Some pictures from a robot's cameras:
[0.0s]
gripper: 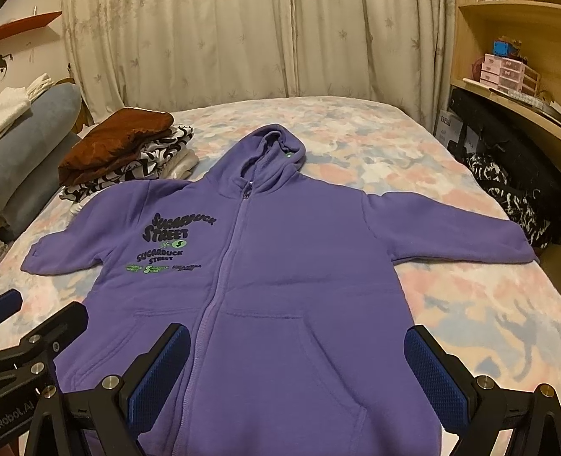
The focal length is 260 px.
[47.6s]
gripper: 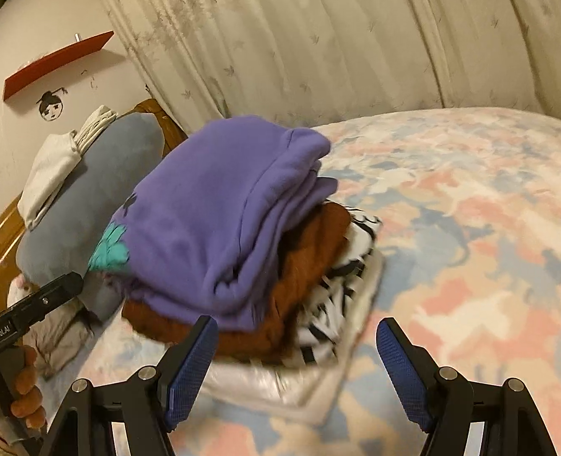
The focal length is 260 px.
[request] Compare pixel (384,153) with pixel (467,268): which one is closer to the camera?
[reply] pixel (467,268)
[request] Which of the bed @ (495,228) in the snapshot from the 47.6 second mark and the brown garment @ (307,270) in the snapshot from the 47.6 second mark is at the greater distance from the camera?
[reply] bed
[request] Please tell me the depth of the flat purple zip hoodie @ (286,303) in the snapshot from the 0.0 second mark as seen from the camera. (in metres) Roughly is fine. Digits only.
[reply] 0.3
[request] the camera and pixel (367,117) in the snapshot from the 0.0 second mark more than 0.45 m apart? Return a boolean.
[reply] true
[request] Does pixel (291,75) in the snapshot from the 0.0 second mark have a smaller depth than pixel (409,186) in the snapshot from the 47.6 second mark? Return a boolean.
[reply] false
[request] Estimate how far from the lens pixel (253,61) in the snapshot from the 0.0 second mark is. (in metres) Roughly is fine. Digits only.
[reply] 1.4
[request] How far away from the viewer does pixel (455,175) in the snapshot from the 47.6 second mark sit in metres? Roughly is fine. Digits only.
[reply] 0.6
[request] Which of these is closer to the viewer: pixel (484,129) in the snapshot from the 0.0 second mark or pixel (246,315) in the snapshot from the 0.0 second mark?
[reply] pixel (246,315) in the snapshot from the 0.0 second mark
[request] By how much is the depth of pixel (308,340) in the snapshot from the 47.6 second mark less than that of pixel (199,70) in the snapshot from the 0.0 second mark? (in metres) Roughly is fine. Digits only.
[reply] 1.2
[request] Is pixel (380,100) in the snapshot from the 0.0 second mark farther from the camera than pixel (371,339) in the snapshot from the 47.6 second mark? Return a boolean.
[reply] true
